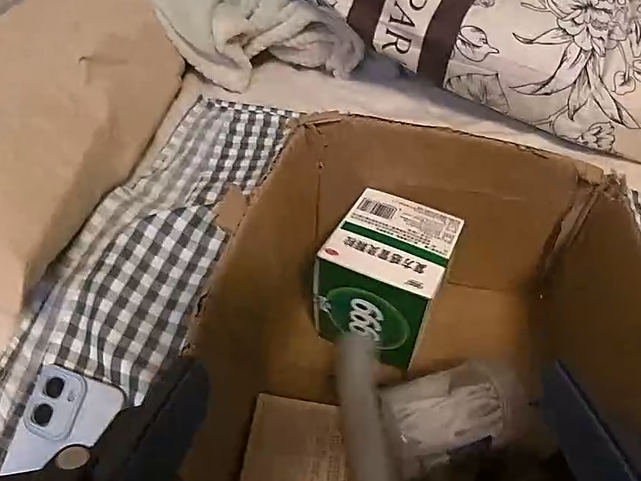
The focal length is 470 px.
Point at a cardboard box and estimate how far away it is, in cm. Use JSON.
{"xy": [383, 265], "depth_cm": 28.3}
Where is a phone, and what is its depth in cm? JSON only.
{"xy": [69, 408], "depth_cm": 26.5}
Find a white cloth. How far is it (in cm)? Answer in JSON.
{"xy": [220, 6], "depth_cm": 53.3}
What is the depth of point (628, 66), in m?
0.51
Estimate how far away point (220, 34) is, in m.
0.53
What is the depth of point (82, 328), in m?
0.31
